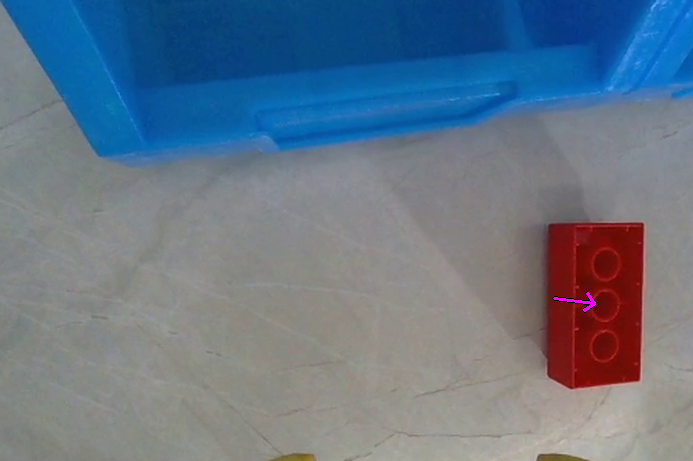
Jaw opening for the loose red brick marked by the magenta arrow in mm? 37 mm
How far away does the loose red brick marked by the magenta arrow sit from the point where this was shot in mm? 211 mm
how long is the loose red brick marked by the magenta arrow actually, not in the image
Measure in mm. 63 mm
